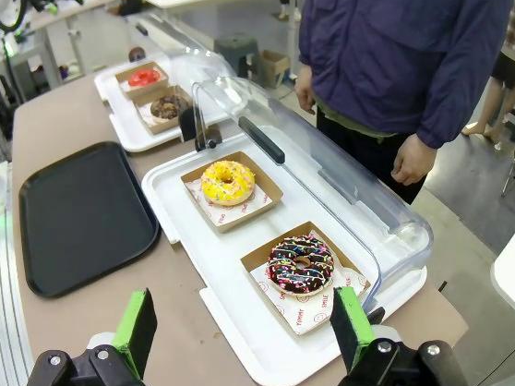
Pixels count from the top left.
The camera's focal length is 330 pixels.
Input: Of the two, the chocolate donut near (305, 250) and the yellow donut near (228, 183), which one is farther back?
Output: the yellow donut
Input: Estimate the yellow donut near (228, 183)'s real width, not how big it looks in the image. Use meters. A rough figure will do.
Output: 0.09 meters
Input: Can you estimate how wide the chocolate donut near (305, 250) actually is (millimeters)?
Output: 96 millimeters
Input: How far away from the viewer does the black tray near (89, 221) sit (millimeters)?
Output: 564 millimeters
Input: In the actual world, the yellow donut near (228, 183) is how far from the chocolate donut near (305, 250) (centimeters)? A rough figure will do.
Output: 19 centimeters
